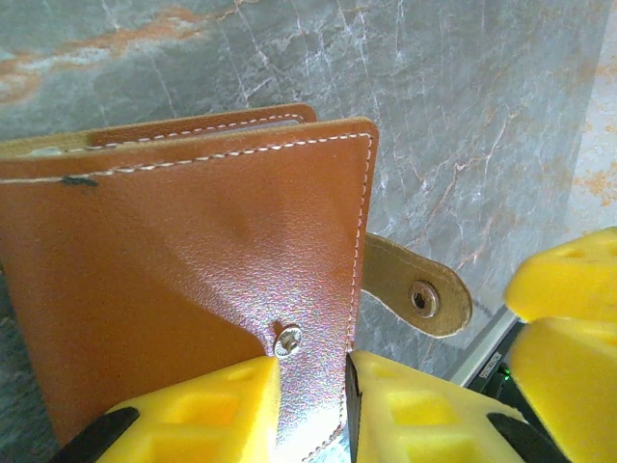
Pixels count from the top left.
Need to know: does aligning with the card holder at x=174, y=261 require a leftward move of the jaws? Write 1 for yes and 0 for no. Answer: 1
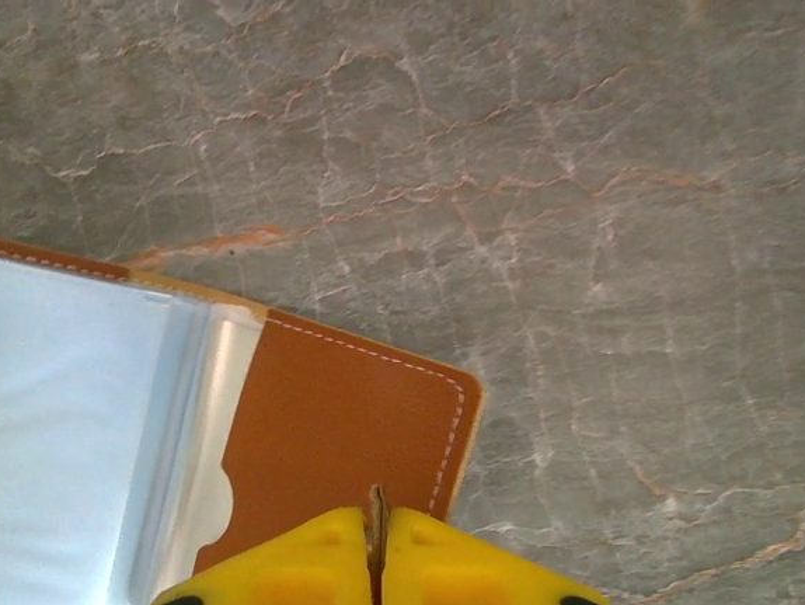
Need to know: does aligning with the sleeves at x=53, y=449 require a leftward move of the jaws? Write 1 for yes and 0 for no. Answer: 1
